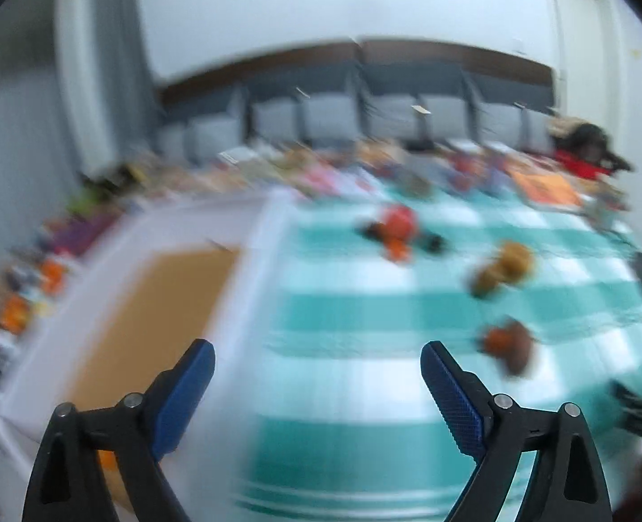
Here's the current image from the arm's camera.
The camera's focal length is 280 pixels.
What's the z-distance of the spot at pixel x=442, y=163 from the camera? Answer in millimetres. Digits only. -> 530
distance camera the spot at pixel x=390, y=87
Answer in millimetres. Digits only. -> 1126
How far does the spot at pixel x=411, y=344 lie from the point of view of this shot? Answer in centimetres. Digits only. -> 29
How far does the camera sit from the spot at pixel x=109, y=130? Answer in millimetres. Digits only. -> 1236
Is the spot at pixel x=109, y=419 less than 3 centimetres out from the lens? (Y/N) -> N
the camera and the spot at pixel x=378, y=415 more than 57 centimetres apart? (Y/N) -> N
